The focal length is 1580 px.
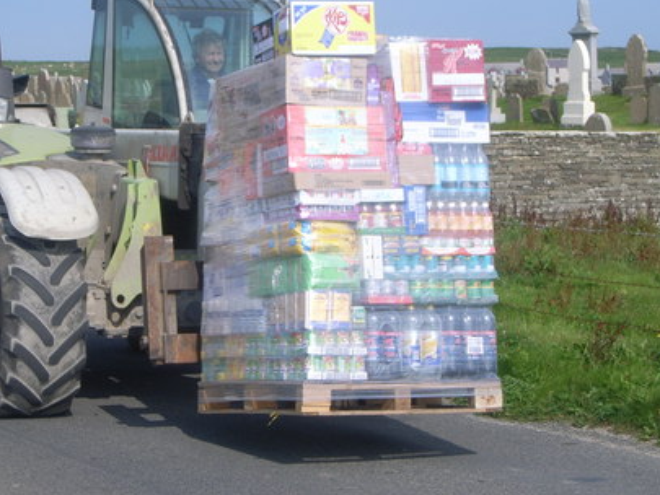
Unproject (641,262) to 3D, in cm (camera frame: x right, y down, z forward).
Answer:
(319, 16, 1640)

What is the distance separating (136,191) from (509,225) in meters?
8.48

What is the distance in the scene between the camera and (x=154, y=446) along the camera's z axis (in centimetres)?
817

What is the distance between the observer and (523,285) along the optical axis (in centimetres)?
1487

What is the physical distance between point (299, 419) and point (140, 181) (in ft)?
5.55

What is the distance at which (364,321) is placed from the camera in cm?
758

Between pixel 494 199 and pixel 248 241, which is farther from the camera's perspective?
pixel 494 199

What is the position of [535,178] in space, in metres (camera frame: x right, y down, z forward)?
(3.26, -1.10, 25.30)

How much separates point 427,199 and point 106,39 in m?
2.96

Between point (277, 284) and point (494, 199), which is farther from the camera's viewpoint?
point (494, 199)

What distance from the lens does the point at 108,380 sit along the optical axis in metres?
10.3

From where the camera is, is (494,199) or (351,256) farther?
(494,199)

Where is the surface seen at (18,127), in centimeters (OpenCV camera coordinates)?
(-207, -80, 1044)

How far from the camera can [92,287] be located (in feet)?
29.2

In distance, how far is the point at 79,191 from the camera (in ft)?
28.3

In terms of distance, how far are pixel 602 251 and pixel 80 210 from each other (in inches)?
378

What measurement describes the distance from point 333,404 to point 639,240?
10.3 metres

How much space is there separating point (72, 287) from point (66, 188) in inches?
23.1

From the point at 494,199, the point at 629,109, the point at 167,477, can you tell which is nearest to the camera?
the point at 167,477

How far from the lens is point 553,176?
83.1 feet

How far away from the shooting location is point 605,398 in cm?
938

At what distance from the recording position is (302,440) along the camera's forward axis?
337 inches

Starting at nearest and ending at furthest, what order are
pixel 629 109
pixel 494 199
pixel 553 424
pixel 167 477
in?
pixel 167 477
pixel 553 424
pixel 494 199
pixel 629 109
